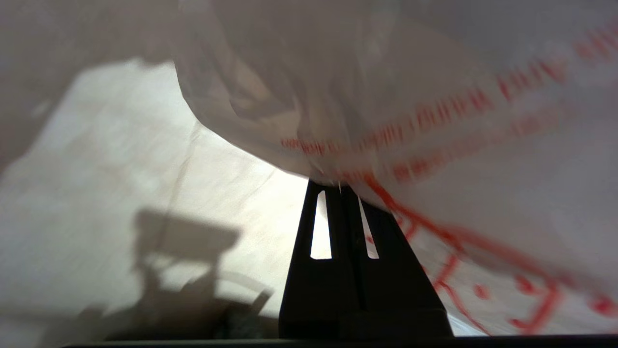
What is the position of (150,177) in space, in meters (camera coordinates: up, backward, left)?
(0.001, -0.421, 0.209)

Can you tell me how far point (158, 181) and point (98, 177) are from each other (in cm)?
7.2

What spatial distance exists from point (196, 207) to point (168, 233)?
6.6 centimetres

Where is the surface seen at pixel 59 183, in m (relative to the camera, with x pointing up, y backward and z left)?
(-0.008, -0.406, 0.318)

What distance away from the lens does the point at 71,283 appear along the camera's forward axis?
498 mm

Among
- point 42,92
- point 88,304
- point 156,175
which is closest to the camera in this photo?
point 42,92

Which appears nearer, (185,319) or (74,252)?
(74,252)

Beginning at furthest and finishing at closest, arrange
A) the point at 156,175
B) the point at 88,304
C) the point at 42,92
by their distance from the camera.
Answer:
the point at 88,304, the point at 156,175, the point at 42,92

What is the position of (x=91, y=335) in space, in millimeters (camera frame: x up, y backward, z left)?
(-278, -563, 383)

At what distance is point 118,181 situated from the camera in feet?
1.370

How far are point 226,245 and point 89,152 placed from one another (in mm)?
226

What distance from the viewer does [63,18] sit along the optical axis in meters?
0.312

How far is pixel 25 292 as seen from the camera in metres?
0.492

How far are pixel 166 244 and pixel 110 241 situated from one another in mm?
78

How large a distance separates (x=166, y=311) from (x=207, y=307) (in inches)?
2.75

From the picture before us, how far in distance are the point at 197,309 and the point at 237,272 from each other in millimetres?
113

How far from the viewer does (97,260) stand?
482 mm

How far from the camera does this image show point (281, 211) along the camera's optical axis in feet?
1.592

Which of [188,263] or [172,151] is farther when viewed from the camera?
[188,263]

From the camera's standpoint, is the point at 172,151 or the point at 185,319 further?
the point at 185,319

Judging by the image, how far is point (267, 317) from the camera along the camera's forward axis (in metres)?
0.612

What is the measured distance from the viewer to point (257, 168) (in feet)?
1.442

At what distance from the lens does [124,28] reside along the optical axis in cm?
32.6
